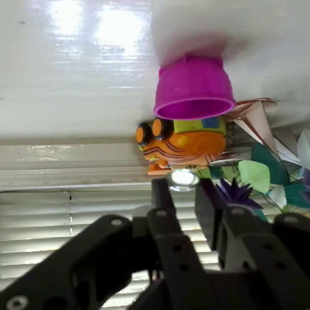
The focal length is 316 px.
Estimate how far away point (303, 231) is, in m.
0.113
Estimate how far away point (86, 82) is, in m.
0.260
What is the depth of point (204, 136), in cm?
35.7
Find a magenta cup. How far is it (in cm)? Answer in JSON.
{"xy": [194, 86], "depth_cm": 20.9}
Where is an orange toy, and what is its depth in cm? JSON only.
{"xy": [185, 148], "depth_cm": 35.8}
